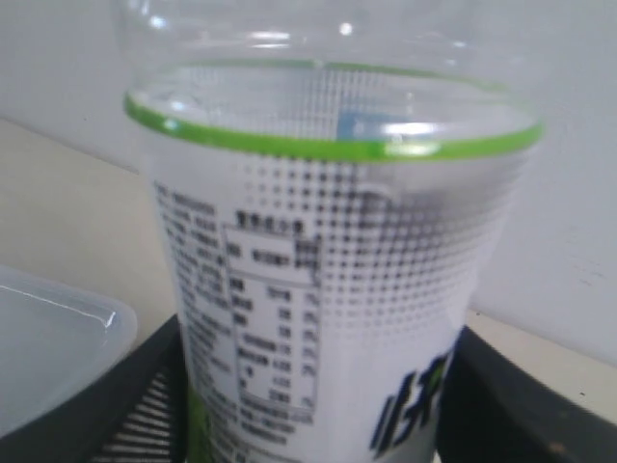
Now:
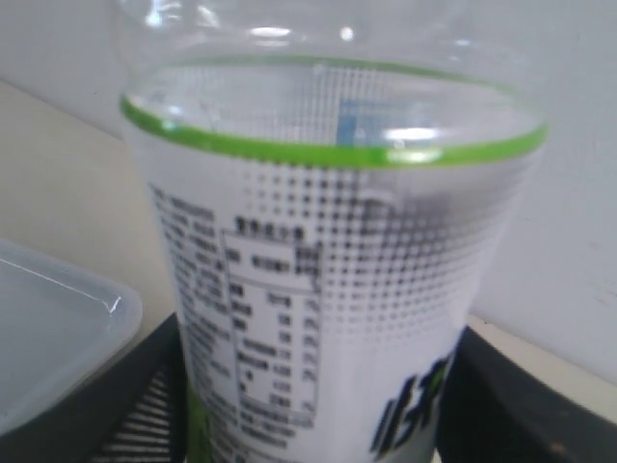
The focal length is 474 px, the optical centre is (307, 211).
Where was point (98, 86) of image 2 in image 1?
[89, 115]
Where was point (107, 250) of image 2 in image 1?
[102, 270]
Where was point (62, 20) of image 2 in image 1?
[50, 54]
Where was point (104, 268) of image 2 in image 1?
[99, 287]
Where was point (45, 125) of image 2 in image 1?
[39, 157]
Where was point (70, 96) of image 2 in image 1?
[62, 128]
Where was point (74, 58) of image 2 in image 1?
[64, 90]
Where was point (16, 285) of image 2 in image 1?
[13, 308]
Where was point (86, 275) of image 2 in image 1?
[81, 294]
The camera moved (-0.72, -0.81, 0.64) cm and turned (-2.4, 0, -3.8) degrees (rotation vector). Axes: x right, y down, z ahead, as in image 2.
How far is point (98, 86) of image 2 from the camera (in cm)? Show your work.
Same point in image 1: (89, 115)
Lens distortion: small
Without the rotation = (89, 115) rotated by (2.4, 0, 3.8) degrees = (94, 80)
Parallax in y = 80 − 86 = -6 px, too small to triangulate
Depth by eye ≈ 45.6 cm
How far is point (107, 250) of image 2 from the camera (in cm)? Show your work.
Same point in image 1: (102, 270)
Lens distortion: small
Without the rotation = (102, 270) rotated by (2.4, 0, 3.8) degrees = (100, 236)
Parallax in y = 236 − 250 = -14 px
Pixels from centre = 236 − 211 = 25 px
Depth = (focal length × move down − pixels from centre × move ahead) / parallax = (474 × (-0.81) − 25 × 0.64) / (-14) = (-383.94 − 16) / (-14) = -399.94 / (-14) = 28.6 cm
